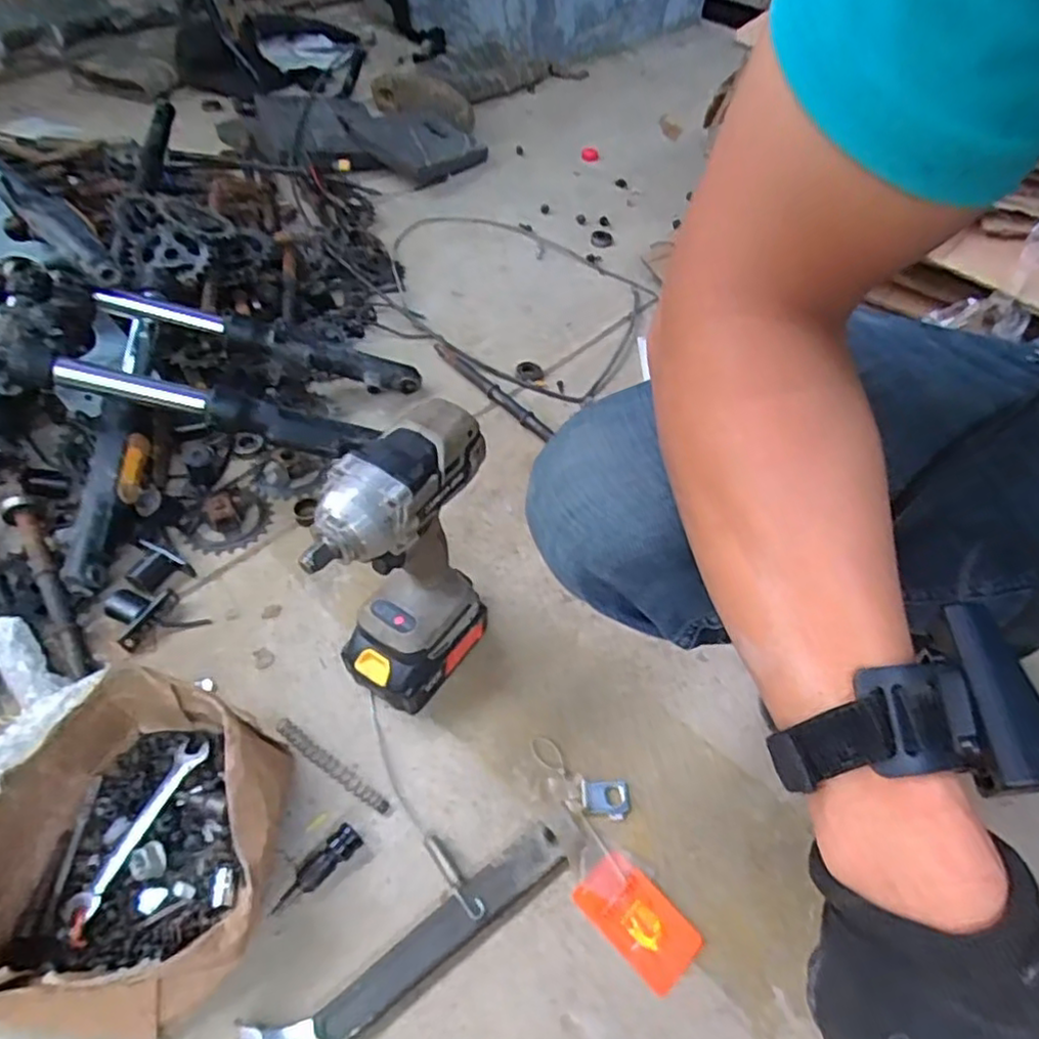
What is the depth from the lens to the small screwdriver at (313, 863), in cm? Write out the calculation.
Opposite edges: (270, 913), (358, 833)
Actual span across the view ≈ 8.7 cm
Span in the image = sqrt((358 - 270)^2 + (913 - 833)^2) = 119 px
Focal length ≈ 690 px
Depth = focal length * actual span / span in the image = 690 * 8.7 / 119 = 50.4 cm
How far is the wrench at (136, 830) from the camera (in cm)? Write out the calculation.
Opposite edges: (206, 739), (69, 938)
Actual span across the view ≈ 18.0 cm
Span in the image = sqrt((206 - 69)^2 + (938 - 739)^2) = 242 px
Depth = focal length * actual span / span in the image = 690 * 18.0 / 242 = 51.3 cm
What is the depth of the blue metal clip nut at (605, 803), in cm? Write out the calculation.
Opposite edges: (580, 800), (631, 800)
Actual span across the view ≈ 4.0 cm
Span in the image = 631 - 580 = 51 px
Depth = focal length * actual span / span in the image = 690 * 4.0 / 51 = 54.1 cm
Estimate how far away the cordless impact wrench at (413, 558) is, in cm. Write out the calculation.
Opposite edges: (411, 411), (415, 714)
Actual span across the view ≈ 23.2 cm
Span in the image = sqrt((415 - 411)^2 + (714 - 411)^2) = 303 px
Depth = focal length * actual span / span in the image = 690 * 23.2 / 303 = 52.8 cm
